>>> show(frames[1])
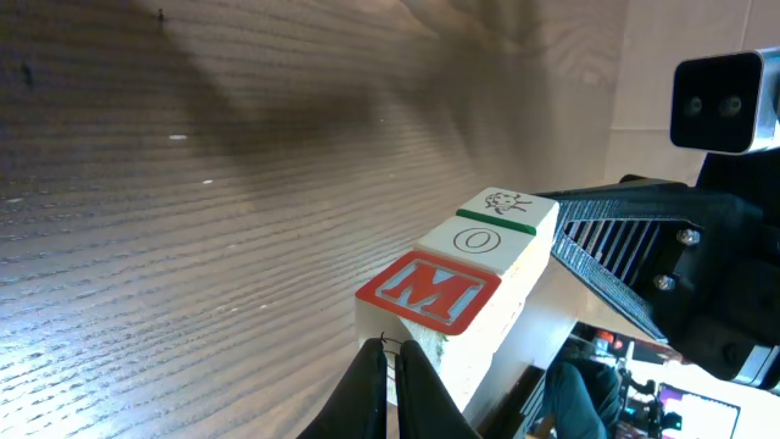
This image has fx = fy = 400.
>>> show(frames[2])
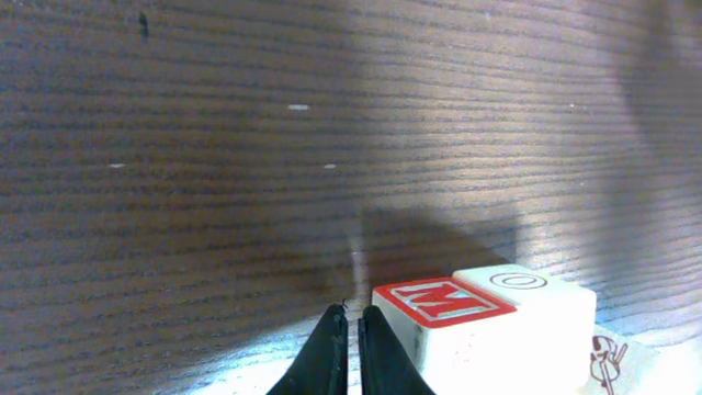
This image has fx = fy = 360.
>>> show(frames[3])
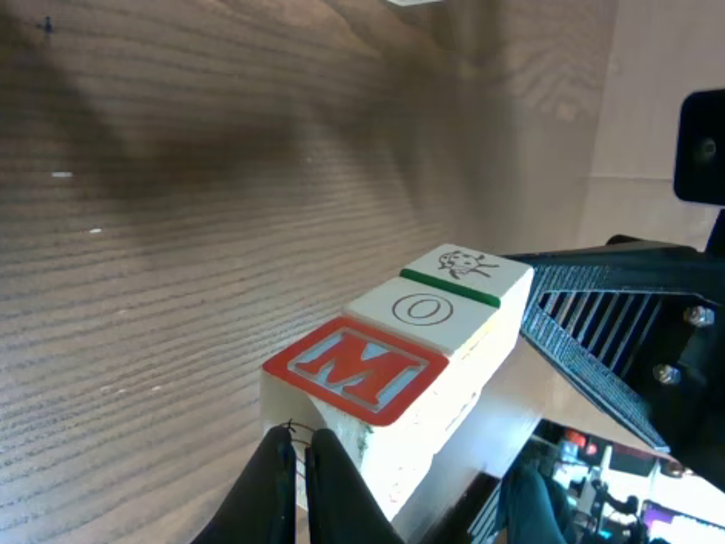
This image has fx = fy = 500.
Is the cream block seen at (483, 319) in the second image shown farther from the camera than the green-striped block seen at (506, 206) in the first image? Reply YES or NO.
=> NO
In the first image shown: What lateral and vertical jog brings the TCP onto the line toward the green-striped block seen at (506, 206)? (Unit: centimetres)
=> right by 4.3, then up by 1.2
